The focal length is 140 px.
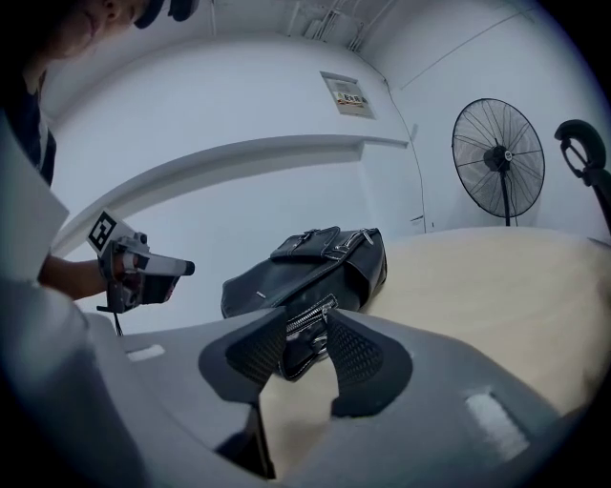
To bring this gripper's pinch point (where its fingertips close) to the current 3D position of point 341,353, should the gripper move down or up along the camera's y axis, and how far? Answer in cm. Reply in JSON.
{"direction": "down", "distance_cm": 2.8}

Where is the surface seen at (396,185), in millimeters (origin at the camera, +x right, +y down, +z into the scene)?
(800, -483, 1114)

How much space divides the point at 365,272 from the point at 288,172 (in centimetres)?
87.6

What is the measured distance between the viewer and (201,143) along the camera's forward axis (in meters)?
0.596

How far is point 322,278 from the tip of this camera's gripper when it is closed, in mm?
83

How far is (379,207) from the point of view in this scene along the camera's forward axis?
1.099 metres

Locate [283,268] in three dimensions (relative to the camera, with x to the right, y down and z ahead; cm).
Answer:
(-4.8, 5.9, 28.9)

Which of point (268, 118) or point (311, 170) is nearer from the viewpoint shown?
point (268, 118)

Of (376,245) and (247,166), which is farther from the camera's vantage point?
(247,166)

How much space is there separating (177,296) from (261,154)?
3.433 feet

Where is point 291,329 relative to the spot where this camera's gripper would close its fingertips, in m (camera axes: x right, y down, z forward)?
(-0.010, 0.050, 0.043)

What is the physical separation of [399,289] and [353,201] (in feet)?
3.018

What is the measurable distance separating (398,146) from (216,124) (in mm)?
1497

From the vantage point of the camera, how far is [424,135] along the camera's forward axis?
3.039ft

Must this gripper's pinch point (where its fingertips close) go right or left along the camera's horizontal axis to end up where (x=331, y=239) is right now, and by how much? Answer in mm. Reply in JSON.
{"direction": "right", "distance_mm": 51}

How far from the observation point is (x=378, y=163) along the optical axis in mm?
1059

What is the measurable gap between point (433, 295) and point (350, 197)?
38.14 inches

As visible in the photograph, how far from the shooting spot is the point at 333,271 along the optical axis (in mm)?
194

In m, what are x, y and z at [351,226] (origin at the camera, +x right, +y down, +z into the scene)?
(0.350, -0.103, 1.079)

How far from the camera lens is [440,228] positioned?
3.416 feet

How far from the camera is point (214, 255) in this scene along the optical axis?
767 millimetres

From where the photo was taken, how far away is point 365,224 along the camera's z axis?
1117mm

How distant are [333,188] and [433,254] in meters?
0.810

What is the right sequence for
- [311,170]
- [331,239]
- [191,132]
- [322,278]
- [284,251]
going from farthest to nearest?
[311,170], [191,132], [284,251], [331,239], [322,278]

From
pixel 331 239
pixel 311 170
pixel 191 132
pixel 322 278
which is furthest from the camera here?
pixel 311 170

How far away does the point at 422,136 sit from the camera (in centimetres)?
94.5
